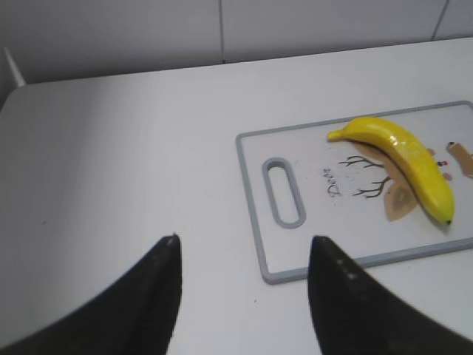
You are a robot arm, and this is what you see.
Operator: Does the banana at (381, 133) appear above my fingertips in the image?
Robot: Yes
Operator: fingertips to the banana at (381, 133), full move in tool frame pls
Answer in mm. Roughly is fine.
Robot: 185 mm to the right, 54 mm down, 367 mm forward
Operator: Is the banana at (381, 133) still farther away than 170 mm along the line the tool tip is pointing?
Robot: Yes
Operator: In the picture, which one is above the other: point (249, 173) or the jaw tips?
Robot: Point (249, 173)
